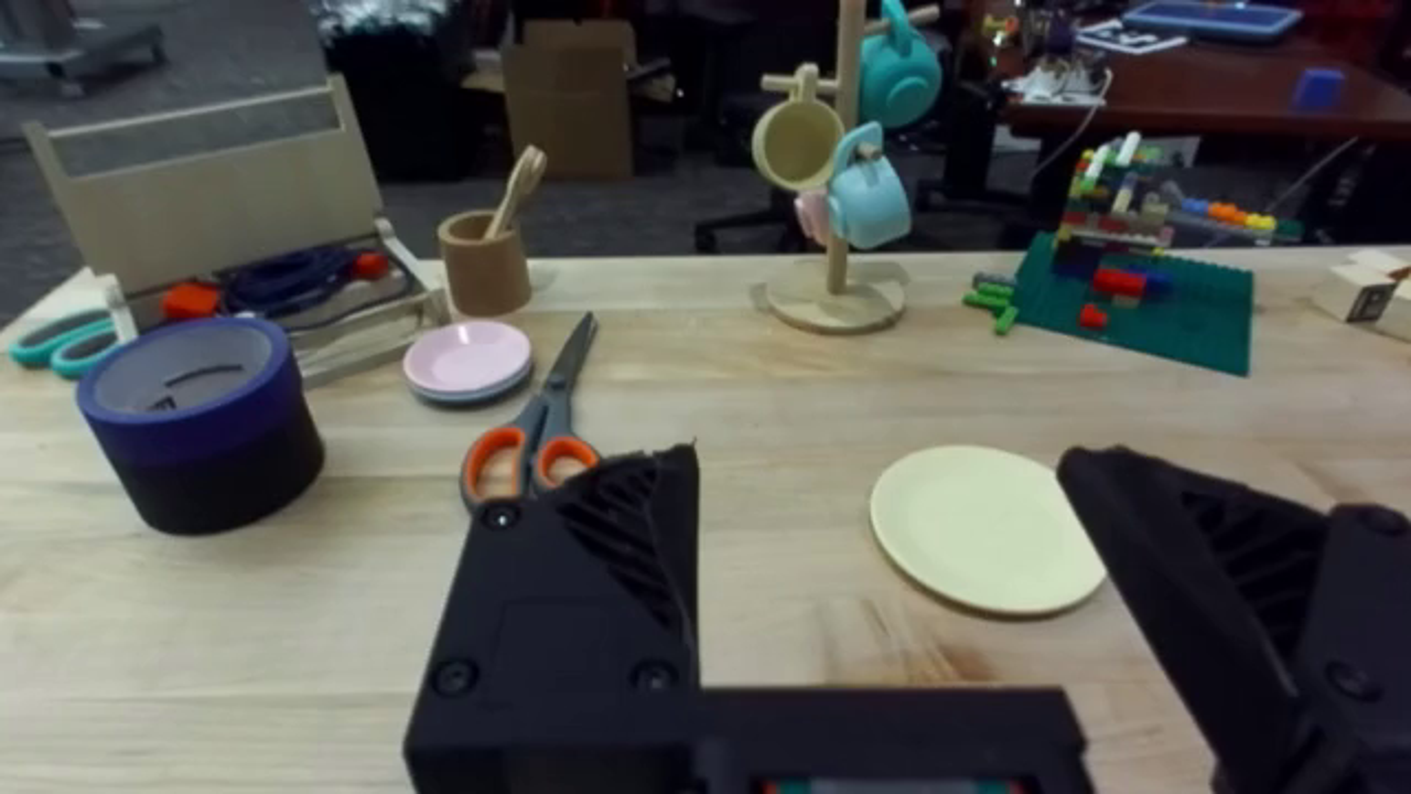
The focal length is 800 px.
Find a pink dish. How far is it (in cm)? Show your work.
Position in the image: (468, 356)
Opposite edges: (404, 356), (530, 356)
Apparent span = 530 − 404 = 126 px
Physical span ≈ 8.0 cm
Depth = focal length × physical span ÷ apparent span = 800 × 8.0 ÷ 126 = 50.8 cm
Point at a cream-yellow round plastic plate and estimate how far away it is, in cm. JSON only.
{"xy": [977, 528], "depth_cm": 40.6}
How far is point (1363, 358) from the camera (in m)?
0.530
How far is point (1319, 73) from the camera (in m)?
1.314
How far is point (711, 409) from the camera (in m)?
0.495
